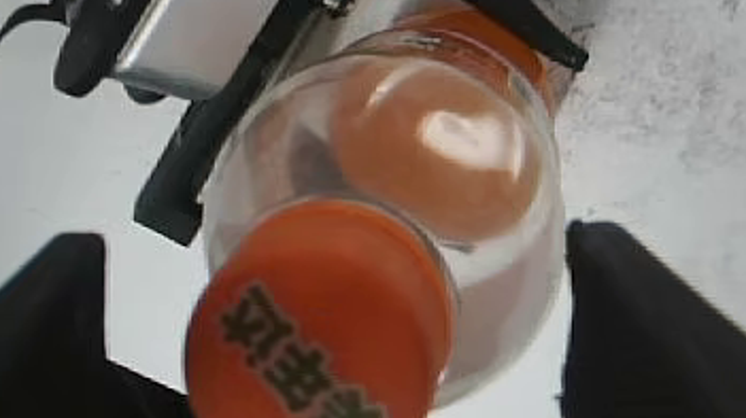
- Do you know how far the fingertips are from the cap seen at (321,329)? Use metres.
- 0.013m
